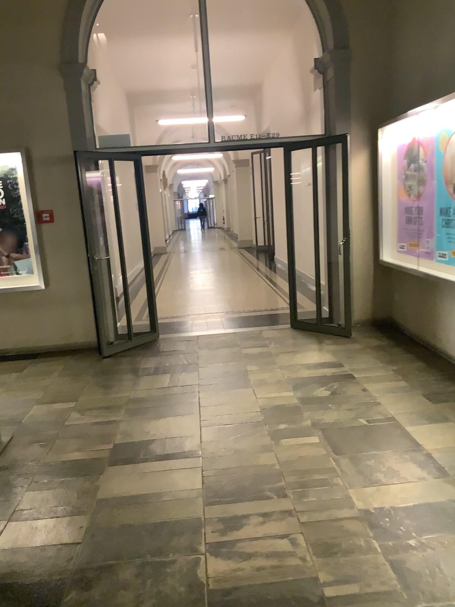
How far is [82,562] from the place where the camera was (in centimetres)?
224

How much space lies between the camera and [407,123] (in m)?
4.57

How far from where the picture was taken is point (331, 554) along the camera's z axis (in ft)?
7.15

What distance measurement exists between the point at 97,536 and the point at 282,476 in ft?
3.36

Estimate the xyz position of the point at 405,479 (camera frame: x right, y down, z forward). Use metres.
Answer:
(0.96, 0.98, 2.71)

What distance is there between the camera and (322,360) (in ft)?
15.7

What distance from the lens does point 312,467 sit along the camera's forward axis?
2.90m

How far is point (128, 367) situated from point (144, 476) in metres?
2.09

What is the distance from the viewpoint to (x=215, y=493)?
8.87 ft

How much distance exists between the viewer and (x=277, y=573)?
2096 mm

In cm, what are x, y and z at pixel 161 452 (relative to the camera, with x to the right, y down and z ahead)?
(-41, 99, 318)

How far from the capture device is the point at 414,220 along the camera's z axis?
15.7 ft

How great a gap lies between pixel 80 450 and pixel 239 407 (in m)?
1.19

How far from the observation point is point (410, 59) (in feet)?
15.0

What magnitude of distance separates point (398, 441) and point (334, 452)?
43cm

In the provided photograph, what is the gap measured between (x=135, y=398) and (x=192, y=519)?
1.75 metres

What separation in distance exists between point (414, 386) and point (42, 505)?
9.22 ft

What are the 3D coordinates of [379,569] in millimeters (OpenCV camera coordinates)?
(631, 1124, 2082)
